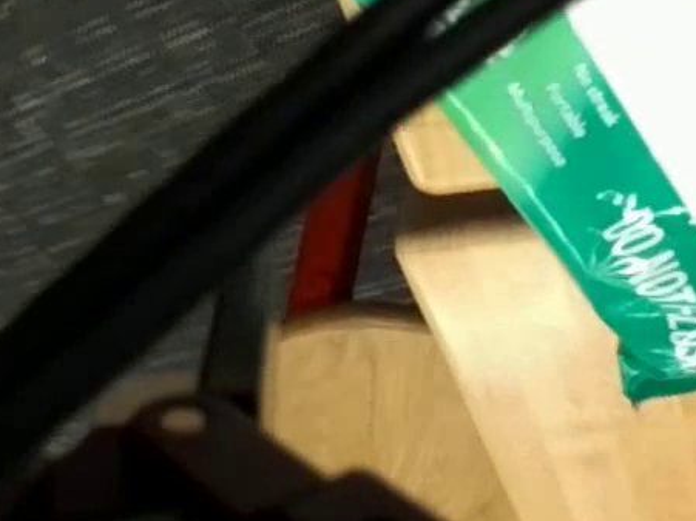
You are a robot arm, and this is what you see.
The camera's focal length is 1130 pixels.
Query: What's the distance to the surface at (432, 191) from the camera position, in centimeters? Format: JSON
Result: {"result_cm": 34.3}
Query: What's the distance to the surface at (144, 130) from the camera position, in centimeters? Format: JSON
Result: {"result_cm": 163.9}
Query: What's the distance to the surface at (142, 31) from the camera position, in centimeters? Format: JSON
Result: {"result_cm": 150.1}
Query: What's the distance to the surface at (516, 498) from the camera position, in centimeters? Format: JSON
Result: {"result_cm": 45.8}
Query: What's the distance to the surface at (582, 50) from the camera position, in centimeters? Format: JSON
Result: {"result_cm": 24.8}
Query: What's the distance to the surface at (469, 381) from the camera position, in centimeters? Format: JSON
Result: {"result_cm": 40.6}
